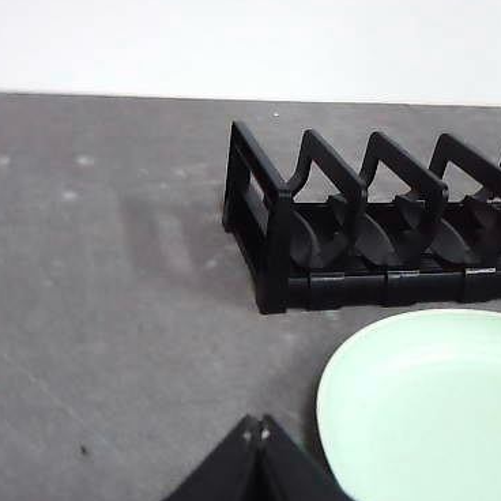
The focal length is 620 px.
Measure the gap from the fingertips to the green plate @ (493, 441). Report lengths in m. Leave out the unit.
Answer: 0.200
